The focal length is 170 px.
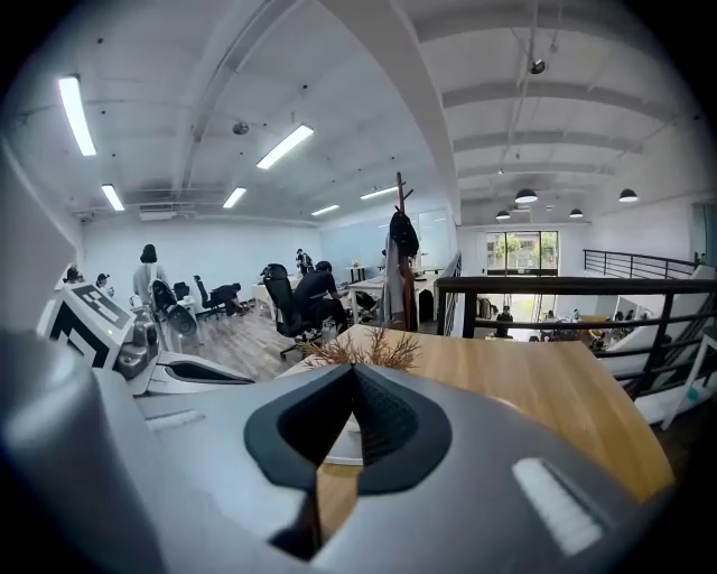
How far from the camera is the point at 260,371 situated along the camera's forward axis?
1.681 m

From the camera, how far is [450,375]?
480 mm

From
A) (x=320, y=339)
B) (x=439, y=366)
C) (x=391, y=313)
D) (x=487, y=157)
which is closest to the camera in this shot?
(x=439, y=366)

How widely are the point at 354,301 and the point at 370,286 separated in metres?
0.341

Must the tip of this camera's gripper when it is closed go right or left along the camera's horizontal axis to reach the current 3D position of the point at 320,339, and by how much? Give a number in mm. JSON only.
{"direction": "left", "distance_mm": 498}

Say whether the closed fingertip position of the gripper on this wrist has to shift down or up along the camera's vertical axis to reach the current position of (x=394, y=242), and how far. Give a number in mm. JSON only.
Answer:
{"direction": "up", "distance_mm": 315}

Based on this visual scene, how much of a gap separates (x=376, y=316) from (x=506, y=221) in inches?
224.40

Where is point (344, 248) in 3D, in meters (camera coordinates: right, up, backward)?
(-0.458, 1.154, -5.873)

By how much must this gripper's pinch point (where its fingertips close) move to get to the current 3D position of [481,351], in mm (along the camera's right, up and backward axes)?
(501, -228, -457)

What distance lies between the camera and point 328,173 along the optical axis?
13.944ft

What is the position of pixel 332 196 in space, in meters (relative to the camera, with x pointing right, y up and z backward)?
(-0.914, 3.045, -5.726)

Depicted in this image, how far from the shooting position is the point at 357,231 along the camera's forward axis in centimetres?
564.7

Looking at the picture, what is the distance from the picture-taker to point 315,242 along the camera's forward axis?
6.557 m

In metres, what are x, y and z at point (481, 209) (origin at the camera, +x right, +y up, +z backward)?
(4.278, 2.498, -4.866)

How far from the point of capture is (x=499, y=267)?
5055 mm

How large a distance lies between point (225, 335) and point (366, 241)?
4.669 m

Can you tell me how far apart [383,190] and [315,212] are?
2.681m

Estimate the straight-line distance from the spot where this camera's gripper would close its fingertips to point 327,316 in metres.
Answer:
2.032

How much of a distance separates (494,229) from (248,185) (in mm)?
7910

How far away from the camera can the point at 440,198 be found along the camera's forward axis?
4395 millimetres

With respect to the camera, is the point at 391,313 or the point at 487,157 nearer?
the point at 391,313

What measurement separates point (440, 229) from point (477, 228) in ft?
5.943

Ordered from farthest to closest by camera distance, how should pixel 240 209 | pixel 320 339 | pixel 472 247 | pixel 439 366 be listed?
pixel 472 247 > pixel 240 209 > pixel 320 339 > pixel 439 366

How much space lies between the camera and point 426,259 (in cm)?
494.1

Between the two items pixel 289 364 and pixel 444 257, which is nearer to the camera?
pixel 289 364

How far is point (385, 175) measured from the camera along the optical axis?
179.58 inches

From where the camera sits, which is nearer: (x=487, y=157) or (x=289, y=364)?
(x=289, y=364)
